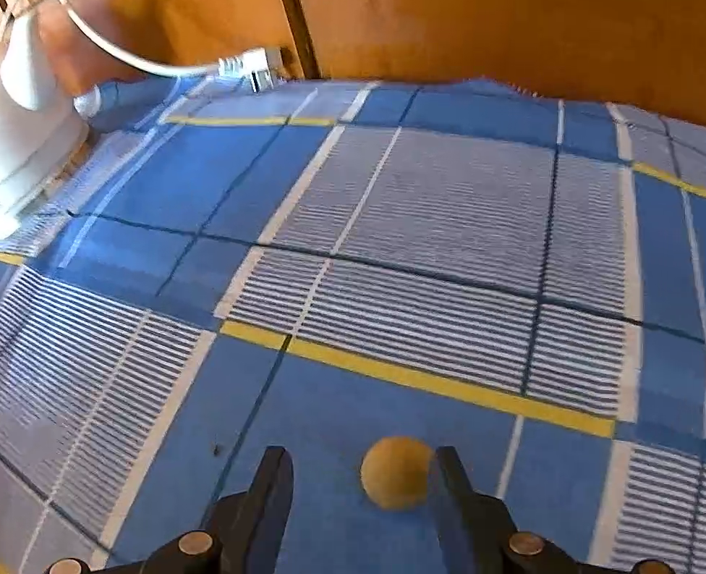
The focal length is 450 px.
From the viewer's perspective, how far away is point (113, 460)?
0.515ft

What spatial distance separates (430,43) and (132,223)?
24.1 centimetres

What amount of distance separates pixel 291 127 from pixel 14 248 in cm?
23.4

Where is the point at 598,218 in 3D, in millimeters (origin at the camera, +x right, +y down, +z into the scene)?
(119, -36, 192)

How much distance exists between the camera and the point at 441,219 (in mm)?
206

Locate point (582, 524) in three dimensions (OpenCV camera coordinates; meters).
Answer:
(0.076, 0.075, 0.116)

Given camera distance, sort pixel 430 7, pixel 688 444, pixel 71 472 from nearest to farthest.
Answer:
pixel 688 444 → pixel 71 472 → pixel 430 7

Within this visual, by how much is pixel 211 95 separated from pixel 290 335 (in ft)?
0.873

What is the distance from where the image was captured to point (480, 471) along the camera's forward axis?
0.442 feet

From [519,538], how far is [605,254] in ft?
0.481

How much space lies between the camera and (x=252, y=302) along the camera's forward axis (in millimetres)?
195

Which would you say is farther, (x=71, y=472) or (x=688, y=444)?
(x=71, y=472)

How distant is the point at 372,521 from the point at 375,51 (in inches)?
12.58

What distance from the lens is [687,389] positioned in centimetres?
13.3

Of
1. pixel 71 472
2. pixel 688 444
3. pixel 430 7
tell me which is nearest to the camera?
pixel 688 444

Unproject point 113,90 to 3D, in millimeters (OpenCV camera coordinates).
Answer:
(-264, -226, 411)

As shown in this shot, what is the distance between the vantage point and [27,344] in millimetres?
205

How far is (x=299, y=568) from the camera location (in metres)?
0.124

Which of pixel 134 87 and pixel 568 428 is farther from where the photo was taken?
pixel 134 87

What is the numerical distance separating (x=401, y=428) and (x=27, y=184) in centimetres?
34.8

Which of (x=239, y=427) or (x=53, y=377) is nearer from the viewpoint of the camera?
(x=239, y=427)

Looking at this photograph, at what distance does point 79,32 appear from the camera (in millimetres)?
360

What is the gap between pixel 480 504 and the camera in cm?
8.9
